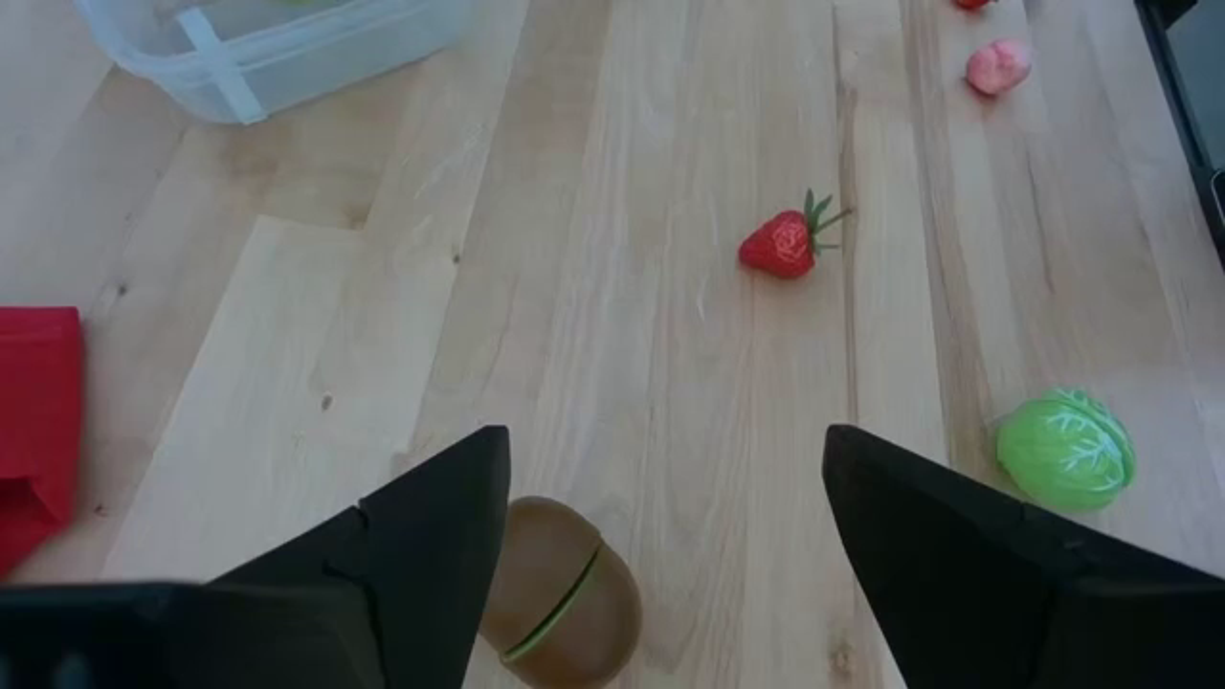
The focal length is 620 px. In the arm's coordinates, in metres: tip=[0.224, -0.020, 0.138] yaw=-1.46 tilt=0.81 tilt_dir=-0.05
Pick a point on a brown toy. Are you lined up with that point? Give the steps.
Brown toy: pixel (557, 603)
Where the gripper would land, going straight down: (597, 548)
Offset right in the image ≈ -0.012 m
Offset up in the image ≈ -0.018 m
Image right, in the arm's axes = (cos(yaw), sin(yaw)) = (cos(-1.46), sin(-1.46)) = (0.111, -0.994)
Image up, in the arm's axes = (-sin(yaw), cos(yaw)) = (0.994, 0.111)
Move = offset right × image right + offset up × image up = -0.012 × (0.111, -0.994) + (-0.018) × (0.994, 0.111) = (-0.019, 0.010) m
Goal = tip + move = (0.224, -0.020) + (-0.019, 0.010) = (0.205, -0.010) m
Distance to move = √((-0.019)² + 0.010²) = 0.021 m
Lined up (within 0.02 m)? 0.021 ≥ 0.02, so no
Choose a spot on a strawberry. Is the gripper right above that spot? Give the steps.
Strawberry: pixel (783, 244)
Where the gripper would land, going straight down: (597, 548)
Offset right in the image ≈ 0.087 m
Offset up in the image ≈ 0.138 m
Image right, in the arm's axes = (cos(yaw), sin(yaw)) = (cos(-1.46), sin(-1.46)) = (0.111, -0.994)
Image up, in the arm's axes = (-sin(yaw), cos(yaw)) = (0.994, 0.111)
Move = offset right × image right + offset up × image up = 0.087 × (0.111, -0.994) + 0.138 × (0.994, 0.111) = (0.147, -0.071) m
Goal = tip + move = (0.224, -0.020) + (0.147, -0.071) = (0.371, -0.091) m
Distance to move = √(0.147² + (-0.071)²) = 0.163 m
Lined up (within 0.02 m)? 0.163 ≥ 0.02, so no
